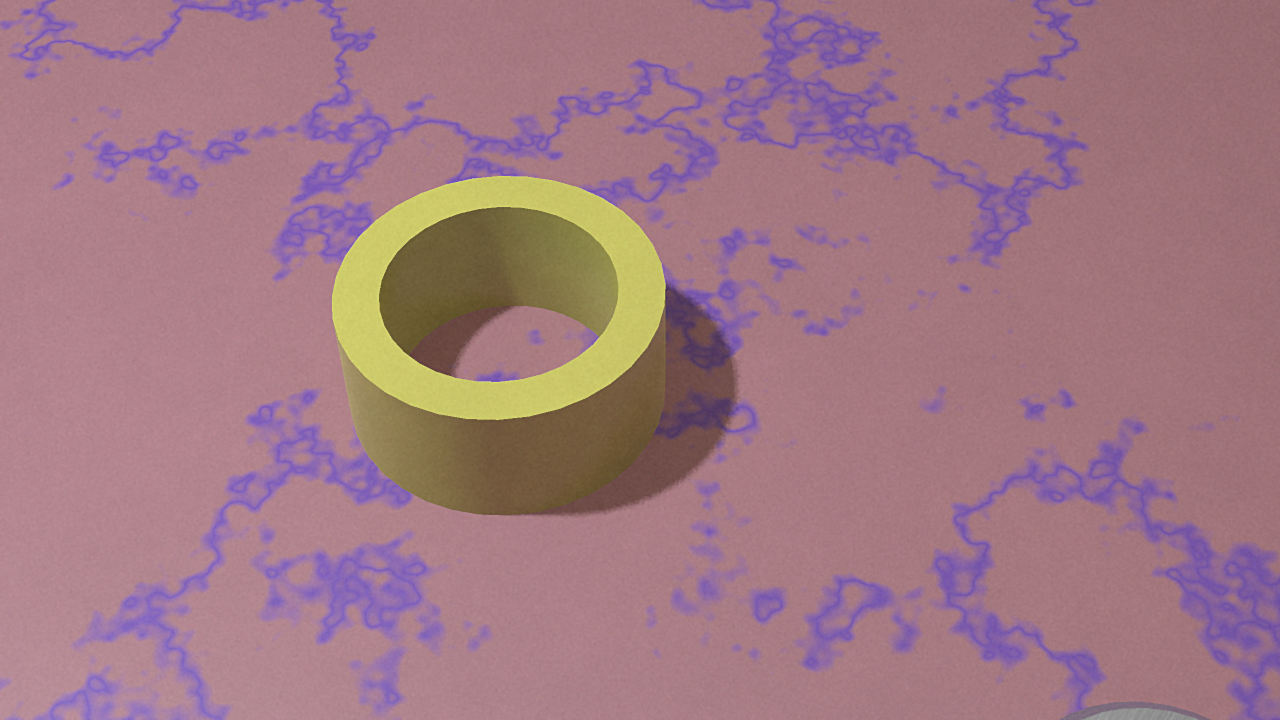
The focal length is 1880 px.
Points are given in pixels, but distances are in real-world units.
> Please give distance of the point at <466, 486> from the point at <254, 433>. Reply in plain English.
My estimate is 3.2 in.
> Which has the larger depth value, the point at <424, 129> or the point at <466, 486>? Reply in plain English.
The point at <424, 129> is further away.
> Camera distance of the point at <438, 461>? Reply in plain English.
It's 22.9 in away.
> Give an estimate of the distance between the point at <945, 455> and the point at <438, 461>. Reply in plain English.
Around 6.5 in, point to point.
